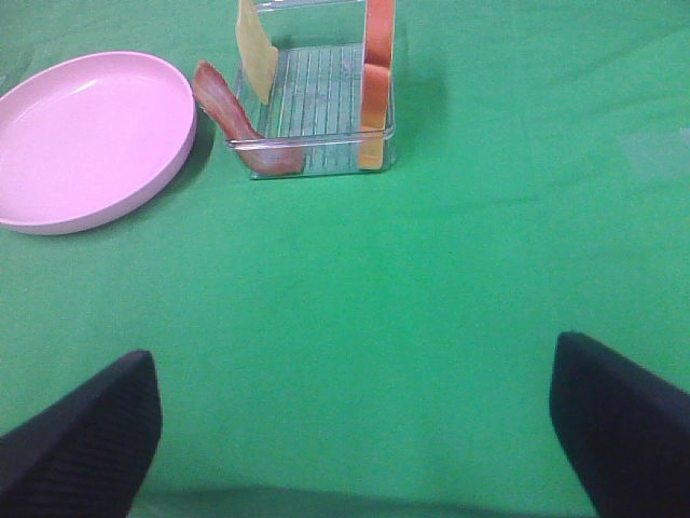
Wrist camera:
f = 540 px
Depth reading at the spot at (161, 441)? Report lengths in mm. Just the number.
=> 330
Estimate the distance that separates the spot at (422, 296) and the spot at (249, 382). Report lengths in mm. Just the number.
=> 125
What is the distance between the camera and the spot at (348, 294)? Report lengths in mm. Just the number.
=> 370
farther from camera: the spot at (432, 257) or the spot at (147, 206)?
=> spot at (147, 206)
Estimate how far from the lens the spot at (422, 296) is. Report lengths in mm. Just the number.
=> 361
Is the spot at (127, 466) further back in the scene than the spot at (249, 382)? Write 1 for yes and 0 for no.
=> 0
